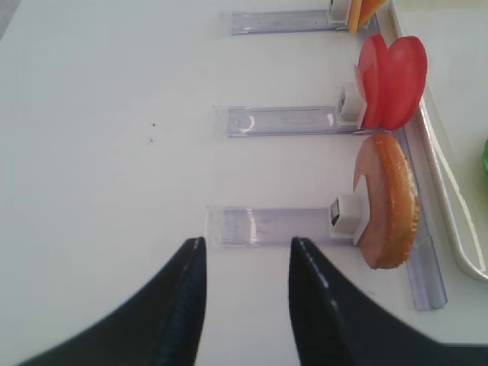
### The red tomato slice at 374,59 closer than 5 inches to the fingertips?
No

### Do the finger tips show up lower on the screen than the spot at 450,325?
No

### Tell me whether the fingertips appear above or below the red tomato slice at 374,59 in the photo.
Below

